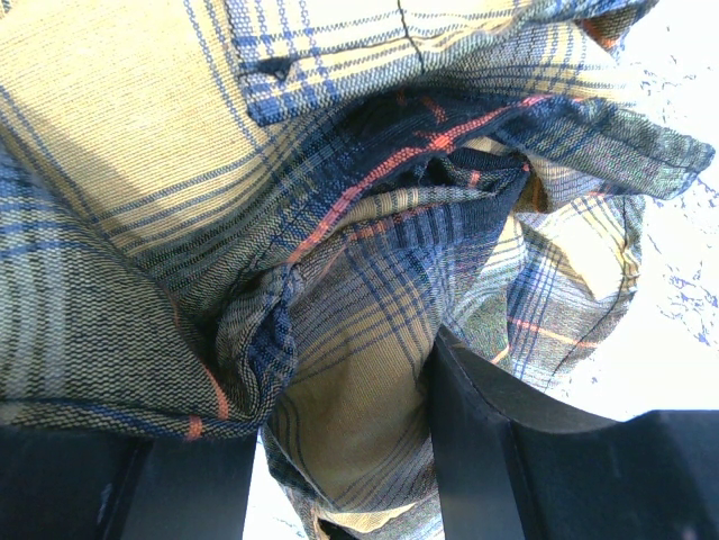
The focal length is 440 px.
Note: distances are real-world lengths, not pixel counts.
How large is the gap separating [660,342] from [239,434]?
8.22 inches

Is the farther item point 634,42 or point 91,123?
point 634,42

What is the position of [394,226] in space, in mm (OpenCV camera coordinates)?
(7, -11, 97)

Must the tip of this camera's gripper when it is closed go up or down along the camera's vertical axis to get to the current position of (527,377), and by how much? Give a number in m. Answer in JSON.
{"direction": "down", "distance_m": 0.024}

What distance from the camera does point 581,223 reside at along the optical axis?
155 millimetres

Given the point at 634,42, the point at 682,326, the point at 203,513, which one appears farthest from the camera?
the point at 682,326

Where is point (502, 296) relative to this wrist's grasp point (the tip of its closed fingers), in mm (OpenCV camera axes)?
(61, -11, 23)

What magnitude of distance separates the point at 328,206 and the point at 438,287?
4.1 cm

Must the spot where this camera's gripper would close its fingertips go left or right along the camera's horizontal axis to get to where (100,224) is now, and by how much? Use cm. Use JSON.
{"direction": "left", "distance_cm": 3.9}

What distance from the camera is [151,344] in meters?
0.063

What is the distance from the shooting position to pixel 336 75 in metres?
0.067

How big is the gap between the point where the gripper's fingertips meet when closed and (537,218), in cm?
7.7

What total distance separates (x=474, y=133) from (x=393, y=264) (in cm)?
3.4

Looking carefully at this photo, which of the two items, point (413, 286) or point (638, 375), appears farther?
point (638, 375)

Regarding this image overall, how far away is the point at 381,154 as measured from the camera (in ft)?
0.270

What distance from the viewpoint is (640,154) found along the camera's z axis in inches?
3.80

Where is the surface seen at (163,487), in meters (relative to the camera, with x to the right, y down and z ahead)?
(-0.026, 0.027, 0.056)

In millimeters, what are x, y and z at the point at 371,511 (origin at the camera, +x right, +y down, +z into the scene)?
(2, 61, 114)

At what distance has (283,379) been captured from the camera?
3.53 inches

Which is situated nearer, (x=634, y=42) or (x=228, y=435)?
(x=228, y=435)

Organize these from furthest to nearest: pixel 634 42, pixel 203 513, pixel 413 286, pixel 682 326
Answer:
pixel 682 326
pixel 634 42
pixel 413 286
pixel 203 513

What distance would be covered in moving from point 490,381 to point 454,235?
0.115ft

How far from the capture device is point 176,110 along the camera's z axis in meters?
0.069

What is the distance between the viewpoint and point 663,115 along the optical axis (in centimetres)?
17.9

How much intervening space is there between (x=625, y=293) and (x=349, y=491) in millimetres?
131

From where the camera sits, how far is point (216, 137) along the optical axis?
7.2cm
